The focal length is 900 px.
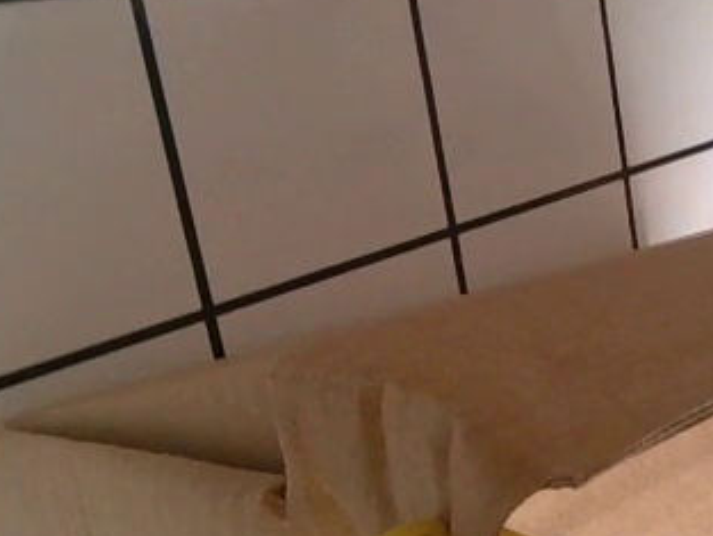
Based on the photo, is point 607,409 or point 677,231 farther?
point 677,231

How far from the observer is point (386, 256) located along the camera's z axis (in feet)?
1.049

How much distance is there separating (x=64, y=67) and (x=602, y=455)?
21.4 cm

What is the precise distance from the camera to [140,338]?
0.274m

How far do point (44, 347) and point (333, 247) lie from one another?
0.097 meters

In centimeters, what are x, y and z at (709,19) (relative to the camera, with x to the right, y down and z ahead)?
(16.8, -11.8, 41.1)

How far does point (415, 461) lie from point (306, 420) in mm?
21

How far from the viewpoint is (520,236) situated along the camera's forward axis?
0.355 metres

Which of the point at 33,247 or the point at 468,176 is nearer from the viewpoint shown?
the point at 33,247

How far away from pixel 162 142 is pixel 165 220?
2.3 centimetres

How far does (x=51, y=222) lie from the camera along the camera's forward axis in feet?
0.844

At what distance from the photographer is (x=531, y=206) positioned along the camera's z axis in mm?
356

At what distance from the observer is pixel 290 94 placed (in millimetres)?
294

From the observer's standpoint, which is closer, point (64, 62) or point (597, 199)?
point (64, 62)

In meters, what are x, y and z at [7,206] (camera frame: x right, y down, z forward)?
(-0.093, -0.017, 0.251)

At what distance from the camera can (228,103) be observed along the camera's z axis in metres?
0.283

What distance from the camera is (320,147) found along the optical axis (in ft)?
0.989

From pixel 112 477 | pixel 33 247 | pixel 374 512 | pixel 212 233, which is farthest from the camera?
pixel 212 233

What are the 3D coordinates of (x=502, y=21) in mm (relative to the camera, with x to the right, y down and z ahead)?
(56, -94, 340)

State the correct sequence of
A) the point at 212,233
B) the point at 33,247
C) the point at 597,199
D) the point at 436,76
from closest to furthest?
the point at 33,247, the point at 212,233, the point at 436,76, the point at 597,199

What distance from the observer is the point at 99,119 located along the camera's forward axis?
10.30 inches

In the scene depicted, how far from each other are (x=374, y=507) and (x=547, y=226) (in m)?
0.271

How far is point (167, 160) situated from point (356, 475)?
0.603ft
